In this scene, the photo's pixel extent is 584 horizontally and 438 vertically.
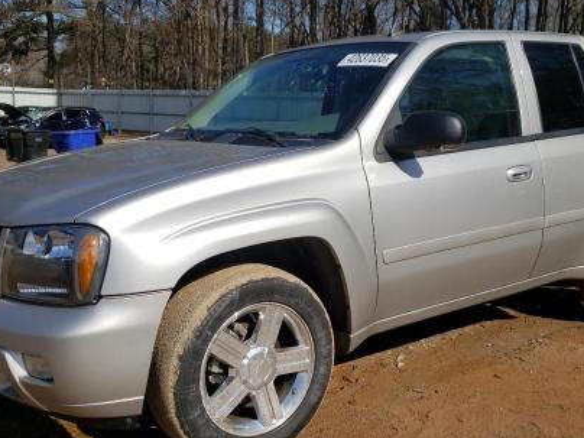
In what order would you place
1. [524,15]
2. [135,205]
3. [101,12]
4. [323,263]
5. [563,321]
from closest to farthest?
[135,205] < [323,263] < [563,321] < [524,15] < [101,12]

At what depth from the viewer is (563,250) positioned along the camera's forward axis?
427cm

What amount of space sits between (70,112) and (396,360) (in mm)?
21971

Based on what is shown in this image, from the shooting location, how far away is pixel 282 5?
3729cm

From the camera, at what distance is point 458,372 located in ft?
13.2

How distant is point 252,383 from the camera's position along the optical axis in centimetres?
304

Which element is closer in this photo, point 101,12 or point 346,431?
point 346,431

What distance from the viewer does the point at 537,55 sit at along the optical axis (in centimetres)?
430

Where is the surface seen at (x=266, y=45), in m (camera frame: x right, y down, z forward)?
(-1.44, -9.96, 42.17)

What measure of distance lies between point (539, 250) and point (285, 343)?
1735 millimetres

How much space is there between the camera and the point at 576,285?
4.79 m

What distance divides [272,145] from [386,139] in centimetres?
54

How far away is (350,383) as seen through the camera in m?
3.89

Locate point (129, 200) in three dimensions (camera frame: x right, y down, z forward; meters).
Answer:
(-0.61, -0.07, 2.77)

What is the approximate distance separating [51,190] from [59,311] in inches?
23.7

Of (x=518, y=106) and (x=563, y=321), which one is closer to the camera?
(x=518, y=106)

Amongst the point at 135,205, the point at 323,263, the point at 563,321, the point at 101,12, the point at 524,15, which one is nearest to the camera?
the point at 135,205

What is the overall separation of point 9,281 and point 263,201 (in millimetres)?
1035

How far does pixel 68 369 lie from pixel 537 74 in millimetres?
3091

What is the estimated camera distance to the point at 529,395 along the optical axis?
3.72 metres

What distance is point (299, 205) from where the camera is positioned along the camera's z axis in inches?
123

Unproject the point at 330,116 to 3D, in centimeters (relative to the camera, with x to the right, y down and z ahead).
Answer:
(19, -50, 358)

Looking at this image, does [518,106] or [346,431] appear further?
[518,106]
